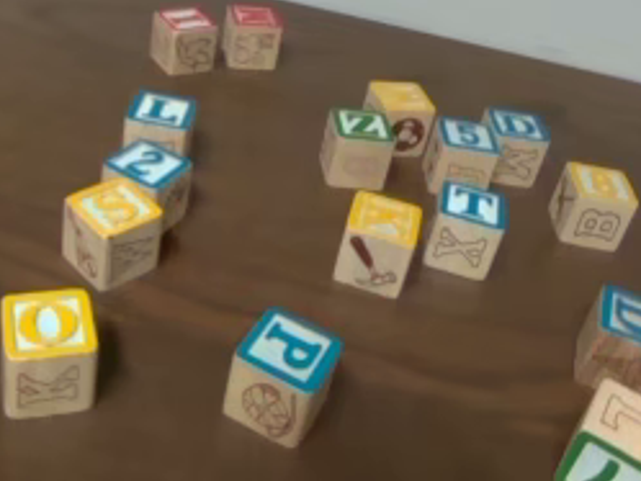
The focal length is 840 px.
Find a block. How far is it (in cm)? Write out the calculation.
Position in the image: (289, 353)
Edges: (253, 431), (307, 323)
Span in pixels = sqrt((307 - 253)**2 + (431 - 323)**2) = 121 px
Physical span ~ 4.2 cm
Depth = focal length * physical span / span in pixels = 840 * 4.2 / 121 = 29.2 cm
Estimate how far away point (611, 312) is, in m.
0.33
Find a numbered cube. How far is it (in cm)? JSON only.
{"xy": [613, 471], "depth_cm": 28.2}
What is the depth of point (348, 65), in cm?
55.2
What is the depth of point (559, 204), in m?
0.43
